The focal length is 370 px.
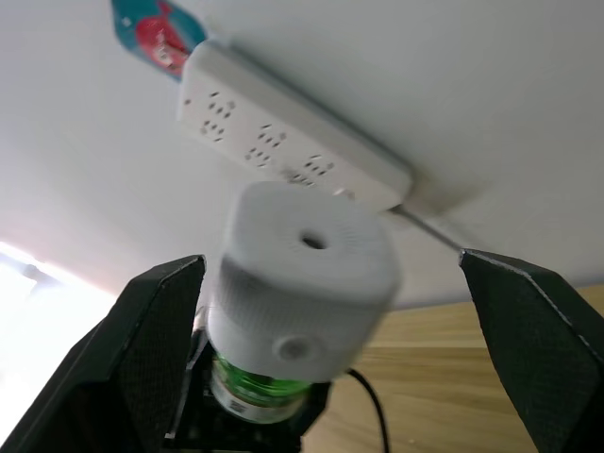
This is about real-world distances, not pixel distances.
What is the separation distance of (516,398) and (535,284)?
27 millimetres

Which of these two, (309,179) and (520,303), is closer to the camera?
(520,303)

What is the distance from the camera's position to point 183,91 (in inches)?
10.09

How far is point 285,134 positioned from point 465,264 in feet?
0.602

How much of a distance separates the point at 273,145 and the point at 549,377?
233 millimetres

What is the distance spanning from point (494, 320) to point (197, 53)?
231 mm

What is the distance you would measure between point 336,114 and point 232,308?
0.204 metres

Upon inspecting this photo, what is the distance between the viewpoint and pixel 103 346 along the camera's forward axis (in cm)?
6.0

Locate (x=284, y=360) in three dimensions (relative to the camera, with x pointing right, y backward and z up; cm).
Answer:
(-0.6, -11.1, -4.1)

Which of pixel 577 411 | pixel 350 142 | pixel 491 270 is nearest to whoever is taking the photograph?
pixel 577 411

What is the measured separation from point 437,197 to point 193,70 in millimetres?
212

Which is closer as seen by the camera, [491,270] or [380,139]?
[491,270]

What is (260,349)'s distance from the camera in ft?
0.353

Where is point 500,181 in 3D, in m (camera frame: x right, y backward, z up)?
(0.146, -0.271, 0.033)

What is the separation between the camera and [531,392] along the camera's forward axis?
2.86 inches

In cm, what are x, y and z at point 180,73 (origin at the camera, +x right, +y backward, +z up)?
(-9.8, -28.4, 12.0)

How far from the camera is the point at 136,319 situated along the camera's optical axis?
0.213ft

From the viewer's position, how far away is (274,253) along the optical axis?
0.327 feet

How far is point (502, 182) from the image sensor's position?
271 mm

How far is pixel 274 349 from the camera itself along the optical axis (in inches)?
4.20

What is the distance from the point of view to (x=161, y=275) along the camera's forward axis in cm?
7.9

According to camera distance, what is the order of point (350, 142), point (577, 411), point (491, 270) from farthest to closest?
point (350, 142)
point (491, 270)
point (577, 411)
